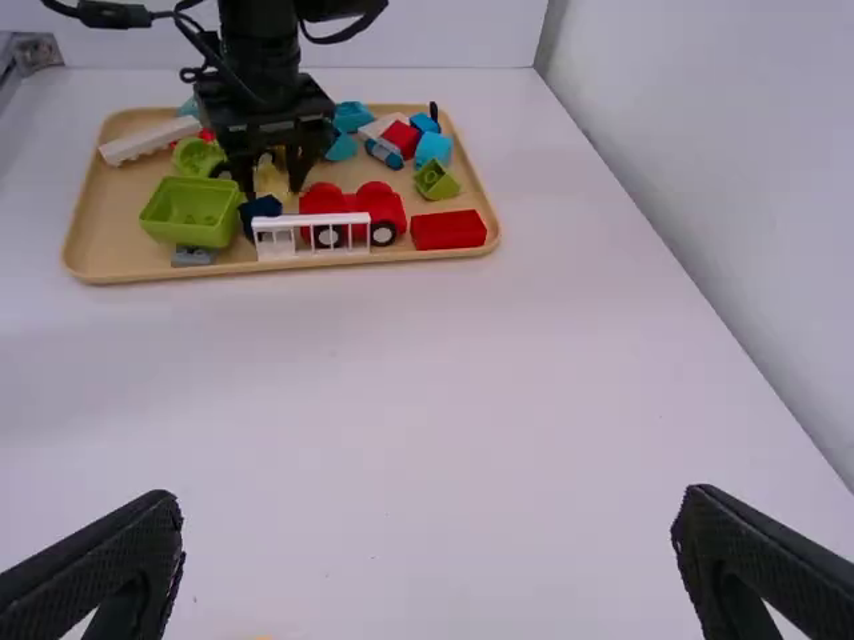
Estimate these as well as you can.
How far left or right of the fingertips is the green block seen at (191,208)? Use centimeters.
20.7 centimeters left.

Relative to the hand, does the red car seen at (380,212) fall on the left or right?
Left.

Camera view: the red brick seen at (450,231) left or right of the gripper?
Right.

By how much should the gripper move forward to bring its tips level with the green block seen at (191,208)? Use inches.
14.8 inches.

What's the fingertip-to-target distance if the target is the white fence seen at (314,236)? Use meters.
0.381 meters.

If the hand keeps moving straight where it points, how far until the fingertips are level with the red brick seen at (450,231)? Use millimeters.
394 millimeters.

